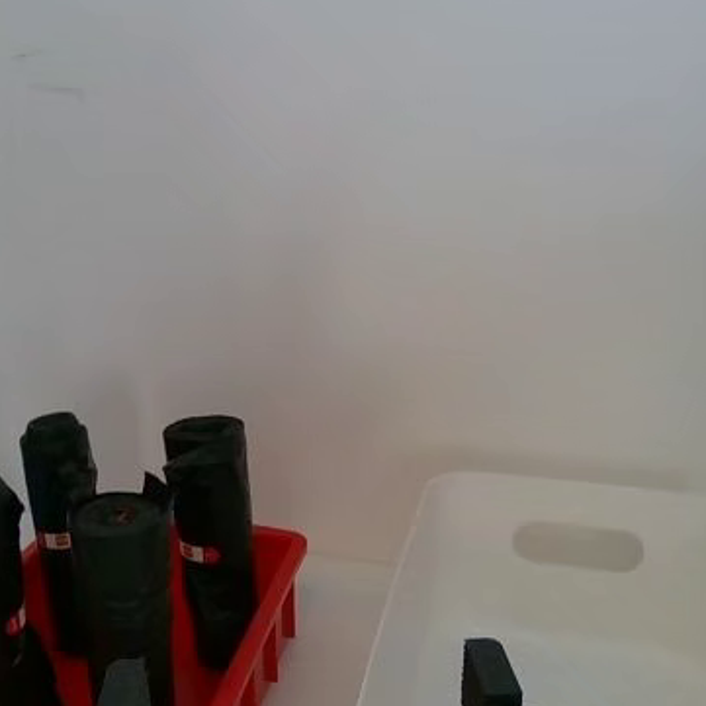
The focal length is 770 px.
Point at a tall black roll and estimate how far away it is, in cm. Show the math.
Pixel: (120, 530)
Endpoints: (89, 640), (171, 637)
Size in pixels = √((171 - 89)² + (640 - 637)²) = 82 px
True size ≈ 3.8 cm
Depth = focal length · true size / size in pixels = 770 · 3.8 / 82 = 35.7 cm
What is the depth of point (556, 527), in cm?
49.3
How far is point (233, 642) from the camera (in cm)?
47.5
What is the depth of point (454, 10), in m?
0.46
